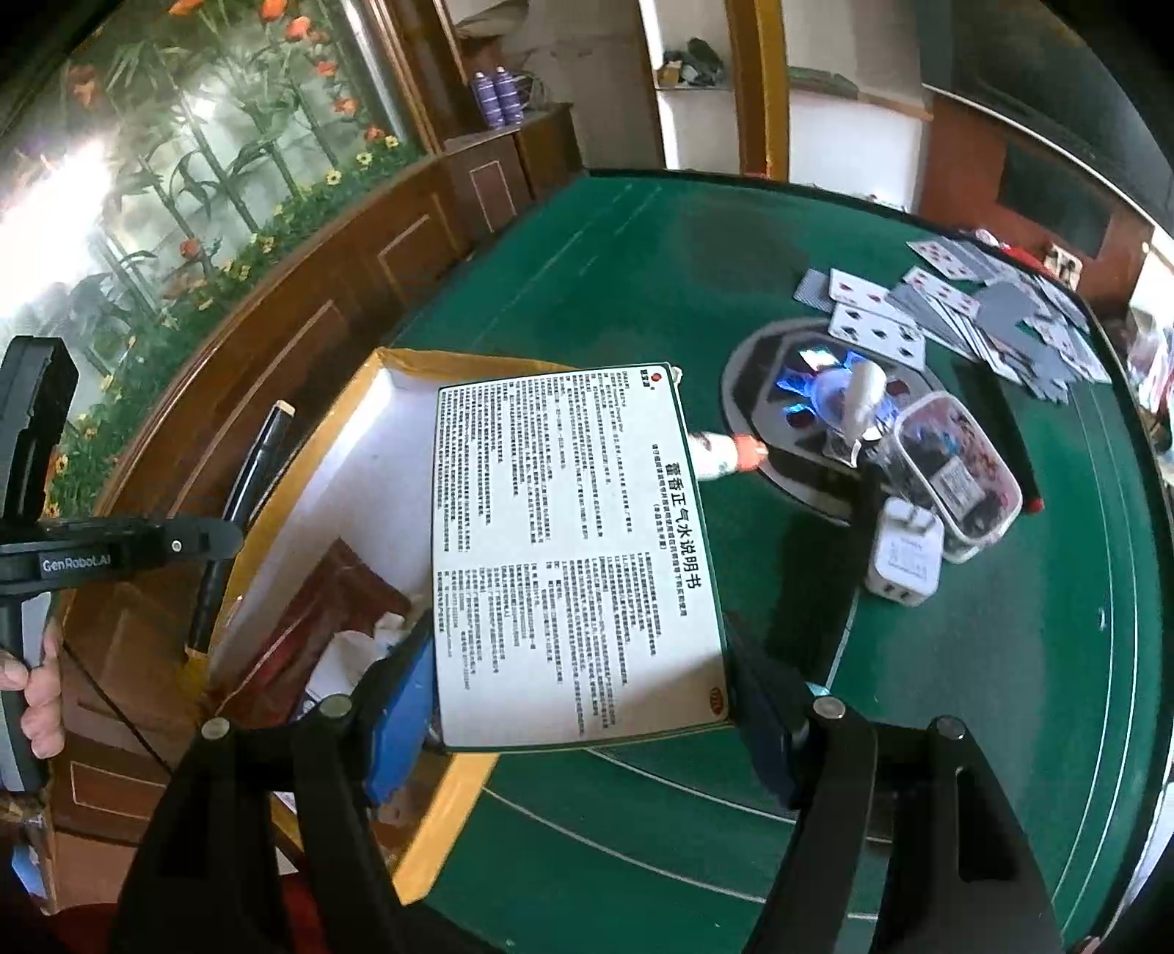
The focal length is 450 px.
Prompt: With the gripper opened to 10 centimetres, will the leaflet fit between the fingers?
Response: yep

